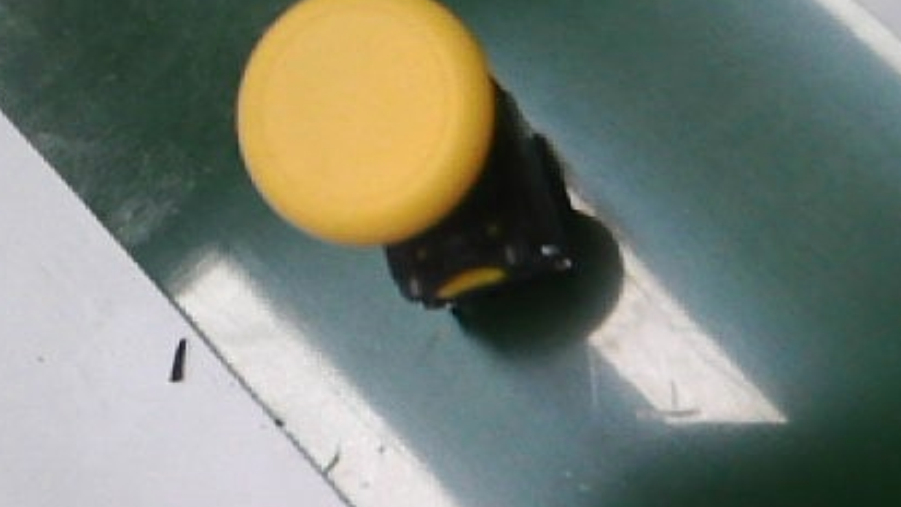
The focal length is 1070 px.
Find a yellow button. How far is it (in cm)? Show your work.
Position in the image: (366, 103)
Opposite edges: (239, 113), (493, 113)
Size in pixels = 493 - 239 = 254 px
Physical size ≈ 3.4 cm
Depth = focal length * physical size / size in pixels = 1070 * 3.4 / 254 = 14.3 cm
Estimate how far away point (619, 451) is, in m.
0.22
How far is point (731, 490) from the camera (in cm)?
21.3
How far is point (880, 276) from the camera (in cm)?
21.3
